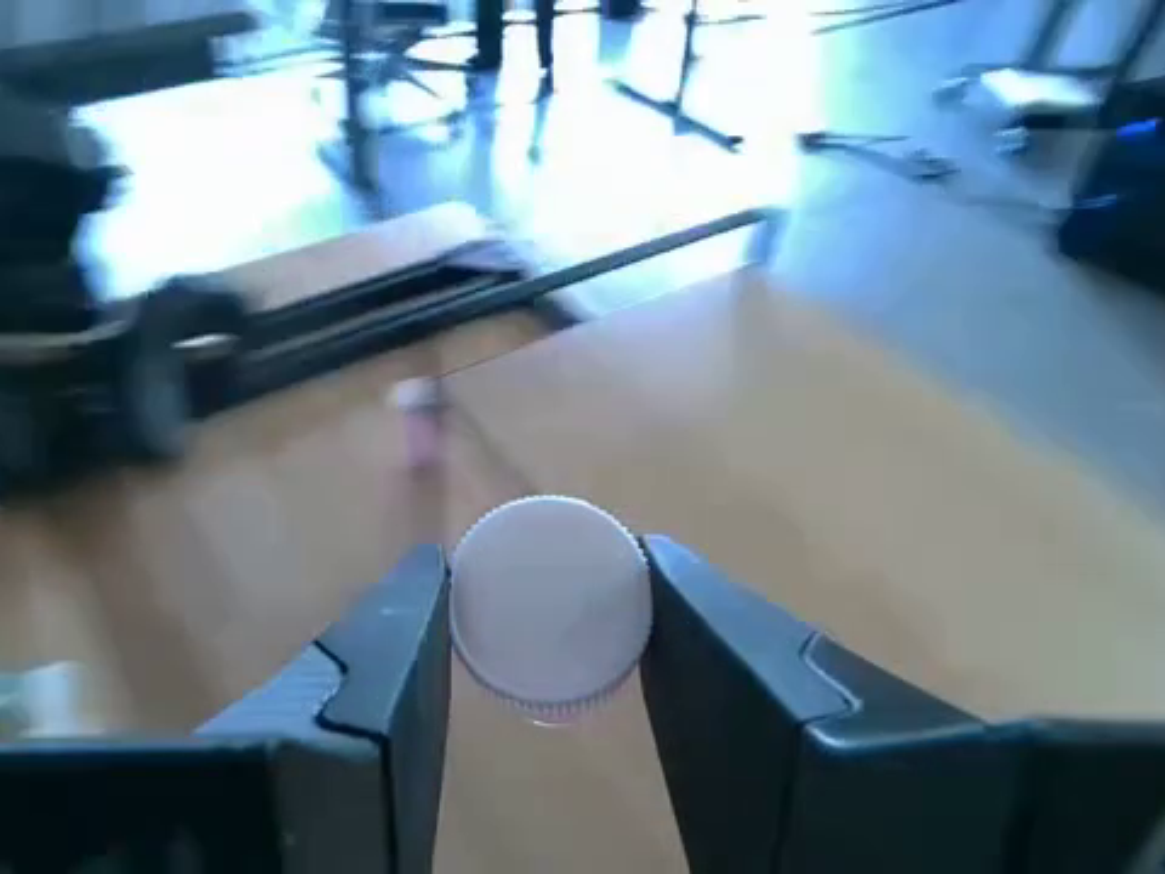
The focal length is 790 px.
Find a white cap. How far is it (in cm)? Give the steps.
Location: (549, 571)
Edge pixels: (552, 496), (552, 719)
Size in the image = 719 - 496 = 223 px
Actual size ≈ 2.8 cm
Distance = focal length · actual size / size in the image = 790 · 2.8 / 223 = 9.9 cm
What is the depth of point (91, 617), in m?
0.43
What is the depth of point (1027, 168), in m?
2.77
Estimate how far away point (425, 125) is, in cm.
307.4
